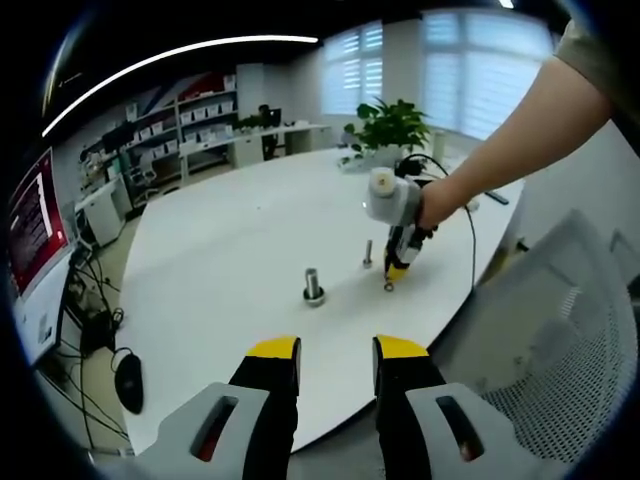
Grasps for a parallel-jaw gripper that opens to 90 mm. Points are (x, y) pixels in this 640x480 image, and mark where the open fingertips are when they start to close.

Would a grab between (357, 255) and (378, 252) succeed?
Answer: Yes

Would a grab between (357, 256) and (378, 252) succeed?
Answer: Yes

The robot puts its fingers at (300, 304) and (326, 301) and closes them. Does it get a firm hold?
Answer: No

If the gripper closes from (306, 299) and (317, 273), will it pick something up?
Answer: Yes

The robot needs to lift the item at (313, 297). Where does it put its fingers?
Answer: [[300, 287], [324, 286]]

